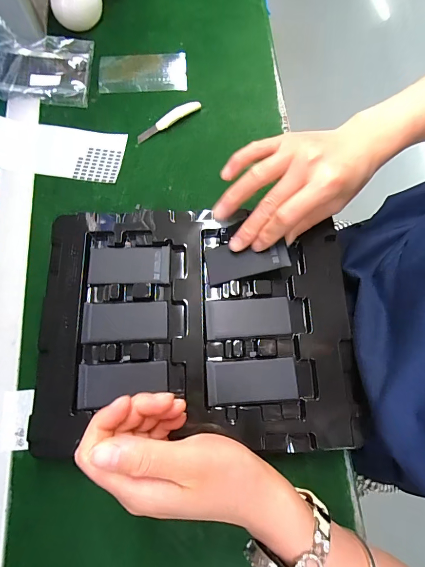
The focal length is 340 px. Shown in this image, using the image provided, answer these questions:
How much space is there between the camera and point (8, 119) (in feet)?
1.301

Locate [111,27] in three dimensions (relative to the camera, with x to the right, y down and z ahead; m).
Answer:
(-0.133, -0.336, 0.441)

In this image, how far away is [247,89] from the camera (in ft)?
1.408

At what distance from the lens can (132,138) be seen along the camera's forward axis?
0.396 meters

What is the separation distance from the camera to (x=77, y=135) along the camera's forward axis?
394mm

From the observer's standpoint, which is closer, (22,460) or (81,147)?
(22,460)

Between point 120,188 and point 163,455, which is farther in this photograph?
point 120,188

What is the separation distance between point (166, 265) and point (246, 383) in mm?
131

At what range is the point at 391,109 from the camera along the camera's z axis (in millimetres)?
323

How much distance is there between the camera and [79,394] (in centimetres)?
28.8

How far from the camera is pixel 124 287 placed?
12.31 inches

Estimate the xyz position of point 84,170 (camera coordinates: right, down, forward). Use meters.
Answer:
(-0.147, -0.130, 0.384)

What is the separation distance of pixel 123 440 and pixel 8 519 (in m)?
0.184

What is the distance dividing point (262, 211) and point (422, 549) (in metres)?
0.576

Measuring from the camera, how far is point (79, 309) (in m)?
0.311

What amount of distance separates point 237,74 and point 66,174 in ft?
0.830

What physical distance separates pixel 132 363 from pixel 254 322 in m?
0.114

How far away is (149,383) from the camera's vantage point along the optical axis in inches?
11.38

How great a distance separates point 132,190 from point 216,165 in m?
0.101

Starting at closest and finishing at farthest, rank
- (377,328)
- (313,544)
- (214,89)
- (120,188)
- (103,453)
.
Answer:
(103,453) → (313,544) → (377,328) → (120,188) → (214,89)

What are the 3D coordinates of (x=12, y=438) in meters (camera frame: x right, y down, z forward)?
(-0.181, 0.140, 0.303)

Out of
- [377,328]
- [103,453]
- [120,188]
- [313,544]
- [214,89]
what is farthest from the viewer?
[214,89]

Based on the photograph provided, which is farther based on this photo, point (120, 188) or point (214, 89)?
point (214, 89)
